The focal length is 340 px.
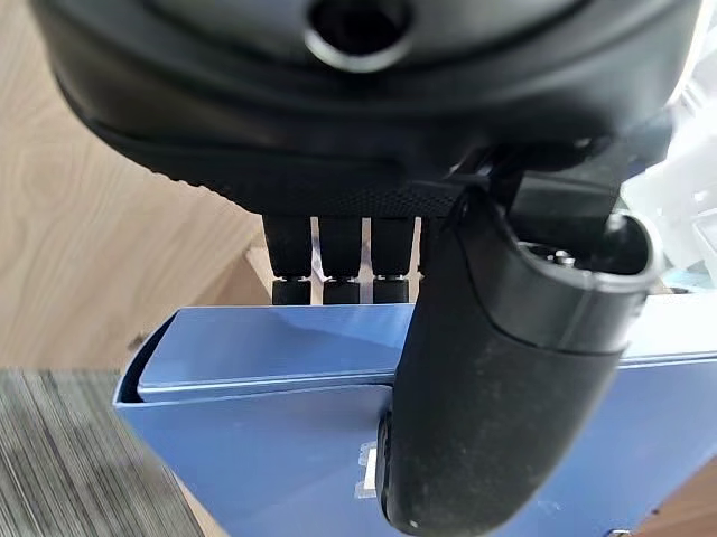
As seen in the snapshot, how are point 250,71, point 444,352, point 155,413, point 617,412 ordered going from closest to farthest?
point 250,71 → point 444,352 → point 155,413 → point 617,412

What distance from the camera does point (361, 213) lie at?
96mm

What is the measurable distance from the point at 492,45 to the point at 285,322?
0.089 meters

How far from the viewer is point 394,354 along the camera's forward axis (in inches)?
3.93

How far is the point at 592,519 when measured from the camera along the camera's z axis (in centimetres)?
19.7

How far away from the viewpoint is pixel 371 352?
10.0cm

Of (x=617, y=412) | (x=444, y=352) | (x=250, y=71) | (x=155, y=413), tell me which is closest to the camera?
(x=250, y=71)

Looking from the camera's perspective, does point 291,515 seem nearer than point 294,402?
No

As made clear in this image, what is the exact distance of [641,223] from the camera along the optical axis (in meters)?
0.060

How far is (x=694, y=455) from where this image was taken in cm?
17.1

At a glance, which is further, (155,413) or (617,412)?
(617,412)

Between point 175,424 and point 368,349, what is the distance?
60 millimetres

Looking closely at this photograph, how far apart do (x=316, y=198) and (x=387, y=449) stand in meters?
0.072

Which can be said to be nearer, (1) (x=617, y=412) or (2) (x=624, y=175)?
(2) (x=624, y=175)

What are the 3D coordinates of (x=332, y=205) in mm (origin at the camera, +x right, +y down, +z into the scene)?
(-11, -20, 91)

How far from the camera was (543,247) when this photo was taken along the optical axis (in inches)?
2.37

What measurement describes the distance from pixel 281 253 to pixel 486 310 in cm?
9.3

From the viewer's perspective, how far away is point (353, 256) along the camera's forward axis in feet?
0.449

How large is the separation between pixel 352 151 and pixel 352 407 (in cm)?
7.5

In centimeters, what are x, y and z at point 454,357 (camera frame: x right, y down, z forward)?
(1.6, 1.5, 6.6)

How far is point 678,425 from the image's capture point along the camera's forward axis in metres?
0.149

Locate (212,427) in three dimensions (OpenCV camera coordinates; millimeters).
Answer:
(-49, 45, 103)
